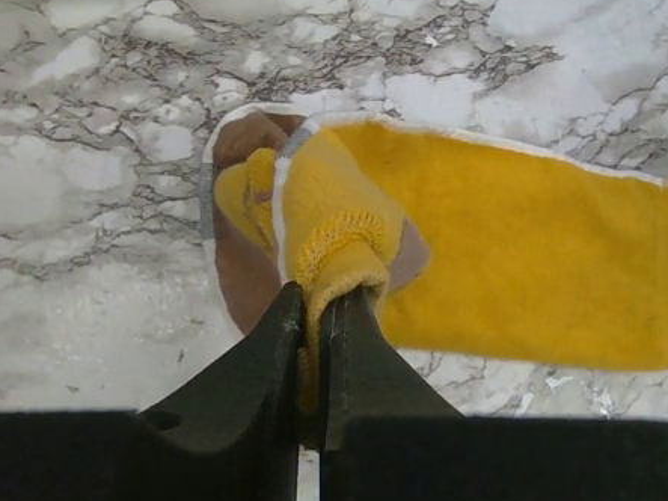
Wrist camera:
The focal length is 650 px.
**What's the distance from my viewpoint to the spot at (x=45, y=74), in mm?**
roughly 356 millimeters

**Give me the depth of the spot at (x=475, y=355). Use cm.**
roughly 38 centimeters

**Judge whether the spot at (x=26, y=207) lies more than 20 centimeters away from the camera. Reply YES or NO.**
YES

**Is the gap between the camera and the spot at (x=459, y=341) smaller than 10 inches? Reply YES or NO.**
NO

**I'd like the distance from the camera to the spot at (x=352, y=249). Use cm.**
roughly 15 centimeters

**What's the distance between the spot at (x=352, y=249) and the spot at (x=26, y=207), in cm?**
roughly 26 centimeters

